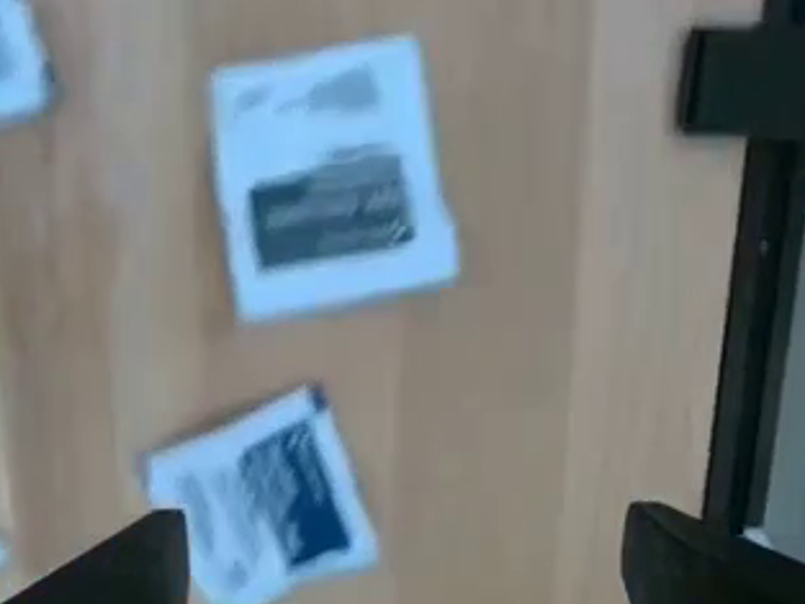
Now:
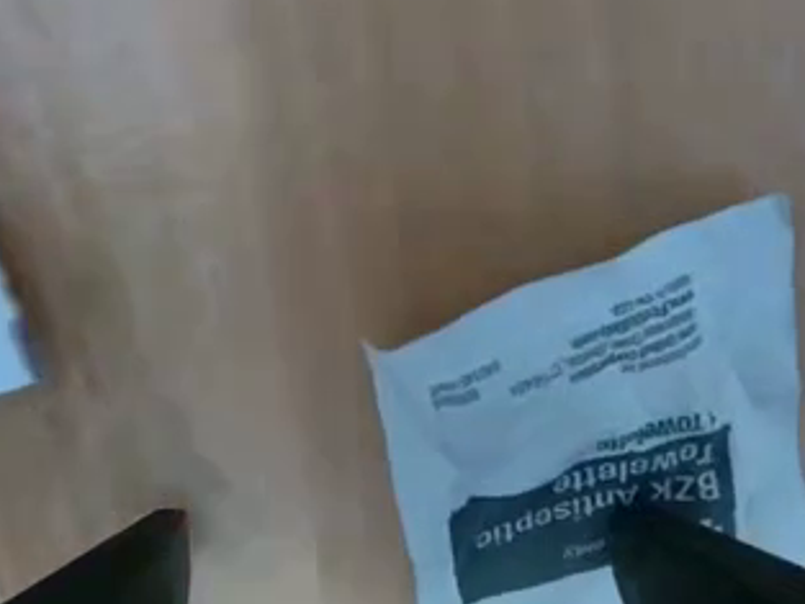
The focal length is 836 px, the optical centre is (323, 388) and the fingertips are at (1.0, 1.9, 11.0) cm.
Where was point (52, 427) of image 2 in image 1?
[44, 148]
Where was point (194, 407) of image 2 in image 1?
[128, 138]
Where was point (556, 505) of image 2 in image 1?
[315, 200]
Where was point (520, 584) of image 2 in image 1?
[296, 258]
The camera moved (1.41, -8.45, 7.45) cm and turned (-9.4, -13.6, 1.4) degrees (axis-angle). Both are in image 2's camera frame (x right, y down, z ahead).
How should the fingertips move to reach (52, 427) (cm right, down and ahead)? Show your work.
Same point in image 1: (44, 148)
Lens distortion: small
With the camera's turn undone = (44, 148) rotated by (9.4, 13.6, -1.4) degrees = (235, 12)
Disparity in y = 12 − 427 = -415 px
Pixels from centre = 12 − 388 = -376 px
Depth = (focal length × move down − pixels from centre × move ahead) ÷ disparity = (836 × (-8.45) − (-376) × 7.45) ÷ (-415) = (-7064.2 − (-2801.2)) ÷ (-415) = -4263 ÷ (-415) = 10.3 cm
Right of the camera = (x − centre x) × depth ÷ focal length = (52 − 323) × 10.3 ÷ 836 = -3.3 cm
Down from the camera = (y − centre y) × depth ÷ focal length = (427 − 388) × 10.3 ÷ 836 = 0.5 cm
From the fingertips = (right, down, depth) − fingertips = (-3.3, 0.5, 10.3) − (1.0, 1.9, 11.0) = (-4.3, -1.4, -0.7) cm
If I closed now, would that point be between the fingertips? maybe
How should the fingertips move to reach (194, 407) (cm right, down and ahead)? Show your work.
Same point in image 1: (128, 138)
Lens distortion: small
With the camera's turn undone = (128, 138) rotated by (9.4, 13.6, -1.4) degrees = (316, -9)
Disparity in y = -9 − 407 = -416 px
Pixels from centre = -9 − 388 = -397 px
Depth = (focal length × move down − pixels from centre × move ahead) ÷ disparity = (836 × (-8.45) − (-397) × 7.45) ÷ (-416) = (-7064.2 − (-2957.65)) ÷ (-416) = -4106.55 ÷ (-416) = 9.9 cm
Right of the camera = (x − centre x) × depth ÷ focal length = (194 − 323) × 9.9 ÷ 836 = -1.5 cm
Down from the camera = (y − centre y) × depth ÷ focal length = (407 − 388) × 9.9 ÷ 836 = 0.2 cm
From the fingertips = (right, down, depth) − fingertips = (-1.5, 0.2, 9.9) − (1.0, 1.9, 11.0) = (-2.5, -1.7, -1.1) cm
If I closed now, would that point be between the fingertips? no
